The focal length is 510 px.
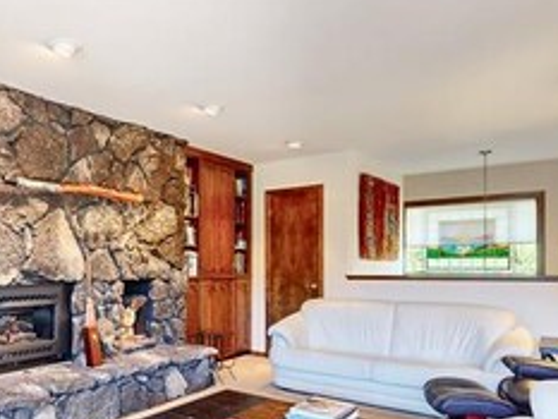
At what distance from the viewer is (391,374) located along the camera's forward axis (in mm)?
4129

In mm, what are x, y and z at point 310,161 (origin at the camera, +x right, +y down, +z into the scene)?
(195, -498, 6171)

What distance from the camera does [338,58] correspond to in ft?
10.9

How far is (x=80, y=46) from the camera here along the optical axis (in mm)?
2708

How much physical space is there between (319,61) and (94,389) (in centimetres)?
253

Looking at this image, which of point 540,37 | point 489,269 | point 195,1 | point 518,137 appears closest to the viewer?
point 195,1

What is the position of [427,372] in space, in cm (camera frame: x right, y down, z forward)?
(96, 122, 406)

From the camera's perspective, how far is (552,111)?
16.2ft

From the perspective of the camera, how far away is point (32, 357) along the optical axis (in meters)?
3.37

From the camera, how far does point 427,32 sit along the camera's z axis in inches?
121

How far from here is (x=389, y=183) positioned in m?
7.22

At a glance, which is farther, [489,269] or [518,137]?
[489,269]

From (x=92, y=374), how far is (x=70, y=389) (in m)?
0.28

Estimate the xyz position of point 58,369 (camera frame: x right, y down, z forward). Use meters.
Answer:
(-1.59, 1.15, 3.25)

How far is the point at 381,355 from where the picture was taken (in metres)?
4.54

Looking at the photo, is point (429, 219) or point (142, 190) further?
point (429, 219)

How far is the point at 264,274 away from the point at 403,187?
2682 mm

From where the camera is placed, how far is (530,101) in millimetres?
4605

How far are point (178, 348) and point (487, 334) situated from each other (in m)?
2.37

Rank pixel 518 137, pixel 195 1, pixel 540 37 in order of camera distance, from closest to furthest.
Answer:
pixel 195 1 < pixel 540 37 < pixel 518 137

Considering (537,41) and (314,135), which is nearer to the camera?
(537,41)

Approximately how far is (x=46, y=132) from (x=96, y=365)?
1.79 metres

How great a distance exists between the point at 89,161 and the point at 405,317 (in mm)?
2947
